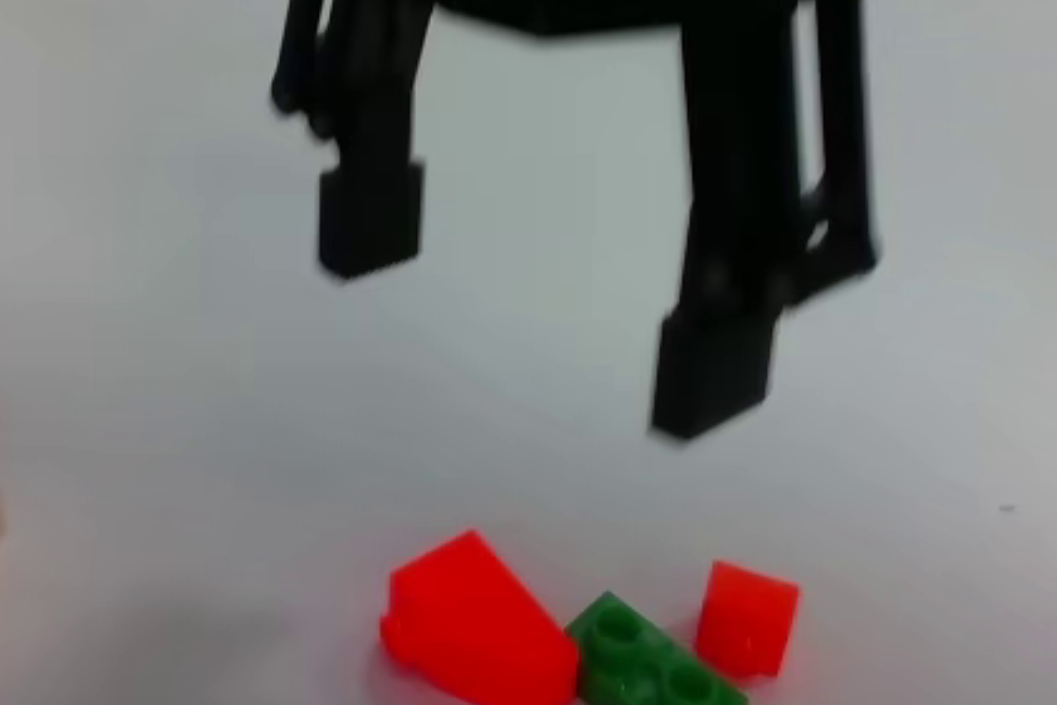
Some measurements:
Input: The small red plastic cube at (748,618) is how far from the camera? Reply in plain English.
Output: Roughly 27.3 centimeters from the viewpoint.
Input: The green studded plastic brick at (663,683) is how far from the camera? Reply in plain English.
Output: Roughly 26.2 centimeters from the viewpoint.
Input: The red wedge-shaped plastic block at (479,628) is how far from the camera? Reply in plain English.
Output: Roughly 26.7 centimeters from the viewpoint.
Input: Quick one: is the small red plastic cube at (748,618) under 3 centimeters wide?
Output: Yes
